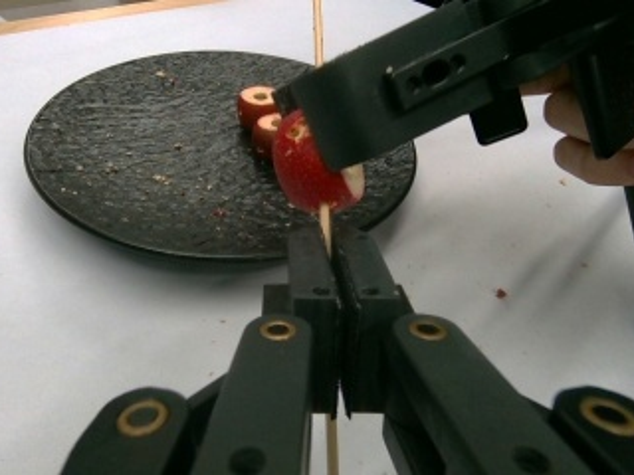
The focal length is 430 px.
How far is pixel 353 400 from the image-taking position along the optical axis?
0.081 m

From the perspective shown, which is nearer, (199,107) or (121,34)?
(199,107)

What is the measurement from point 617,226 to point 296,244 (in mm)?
235

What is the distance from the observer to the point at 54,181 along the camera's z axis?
185mm

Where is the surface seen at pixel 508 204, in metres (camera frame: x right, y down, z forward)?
(0.111, -0.019, 0.260)

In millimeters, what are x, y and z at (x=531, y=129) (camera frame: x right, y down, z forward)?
(160, -81, 333)

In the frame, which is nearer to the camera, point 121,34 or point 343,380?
point 343,380

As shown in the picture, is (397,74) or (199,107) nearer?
(397,74)

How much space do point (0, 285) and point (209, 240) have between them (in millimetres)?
88

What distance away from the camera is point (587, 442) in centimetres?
5.5

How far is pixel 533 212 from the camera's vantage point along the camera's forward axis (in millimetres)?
256

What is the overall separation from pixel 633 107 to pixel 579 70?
0.029 metres

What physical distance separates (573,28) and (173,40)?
0.352m

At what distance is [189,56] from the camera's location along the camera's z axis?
0.299 meters

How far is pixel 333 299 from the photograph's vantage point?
80 mm

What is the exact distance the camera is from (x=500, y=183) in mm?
275

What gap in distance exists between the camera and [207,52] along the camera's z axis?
305 mm

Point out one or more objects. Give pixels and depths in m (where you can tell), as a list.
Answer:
- round black textured plate (109, 149): 0.222 m
- thin wooden skewer (319, 30)
